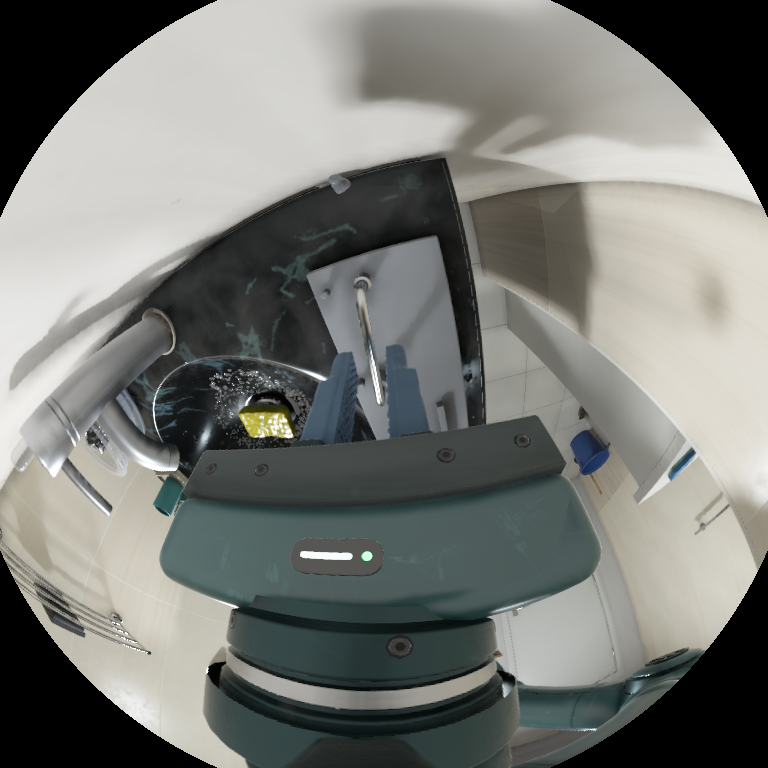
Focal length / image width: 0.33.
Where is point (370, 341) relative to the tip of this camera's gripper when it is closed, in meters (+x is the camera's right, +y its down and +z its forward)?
(0.000, -0.012, -0.007)

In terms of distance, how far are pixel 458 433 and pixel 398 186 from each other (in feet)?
0.536

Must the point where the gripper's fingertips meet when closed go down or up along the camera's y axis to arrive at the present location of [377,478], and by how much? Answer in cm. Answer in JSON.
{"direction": "down", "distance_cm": 3.5}

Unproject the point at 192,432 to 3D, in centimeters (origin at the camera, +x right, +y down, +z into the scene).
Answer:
(-32.2, 8.2, 33.4)

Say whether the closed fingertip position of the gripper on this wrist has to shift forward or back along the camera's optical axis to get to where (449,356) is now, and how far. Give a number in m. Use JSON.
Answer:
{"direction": "forward", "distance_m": 0.050}

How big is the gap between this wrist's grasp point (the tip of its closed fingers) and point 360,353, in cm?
5.0

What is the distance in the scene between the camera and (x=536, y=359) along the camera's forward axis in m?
1.150

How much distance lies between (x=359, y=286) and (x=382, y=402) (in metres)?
0.078

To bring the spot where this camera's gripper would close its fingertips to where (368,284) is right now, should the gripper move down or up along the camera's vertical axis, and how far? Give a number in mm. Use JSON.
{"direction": "up", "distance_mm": 50}

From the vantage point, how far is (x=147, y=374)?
212 millimetres

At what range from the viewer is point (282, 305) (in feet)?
0.597

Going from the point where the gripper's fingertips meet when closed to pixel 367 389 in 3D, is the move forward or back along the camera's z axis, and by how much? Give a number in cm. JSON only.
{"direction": "forward", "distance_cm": 6.8}

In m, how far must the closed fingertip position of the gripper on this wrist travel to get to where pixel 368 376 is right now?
0.061

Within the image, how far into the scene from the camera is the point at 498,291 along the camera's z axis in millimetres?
959

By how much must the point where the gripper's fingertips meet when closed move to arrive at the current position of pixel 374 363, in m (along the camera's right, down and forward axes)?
(0.002, 0.000, 0.002)

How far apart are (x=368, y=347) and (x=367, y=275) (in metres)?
0.052

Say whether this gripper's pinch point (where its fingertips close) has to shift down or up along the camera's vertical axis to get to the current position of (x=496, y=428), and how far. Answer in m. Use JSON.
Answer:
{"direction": "down", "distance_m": 0.025}

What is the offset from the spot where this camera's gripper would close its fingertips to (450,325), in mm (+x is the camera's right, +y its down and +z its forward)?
(59, -32, 35)

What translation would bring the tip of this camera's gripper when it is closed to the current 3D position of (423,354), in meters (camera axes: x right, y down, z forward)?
(0.039, -0.011, 0.049)

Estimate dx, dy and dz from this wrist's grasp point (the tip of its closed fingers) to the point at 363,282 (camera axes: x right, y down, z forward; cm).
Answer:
(-0.5, -4.9, -0.6)
